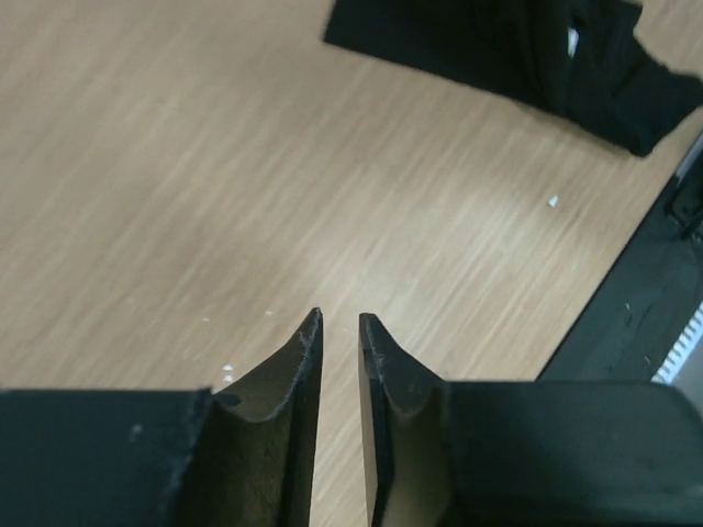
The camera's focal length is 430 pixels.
Query: Is point 678,352 at less than 90 centimetres from the camera? (Y/N)
Result: Y
Query: what is distance of point 101,83 to the camera
(Unit: cm) Just the number.
Result: 41.9
Query: What's the range from the camera to point 303,178 (cm)? Just the number.
Result: 43.7
Query: What is the distance between the camera and point 180,369 (cm)? Just the number.
Result: 41.8
Query: How far off is point 604,311 from whoever took this picture (cm)? Just the number.
Result: 46.4
Query: Estimate depth: point 623,379. (Unit: cm) Just the number.
Result: 46.1
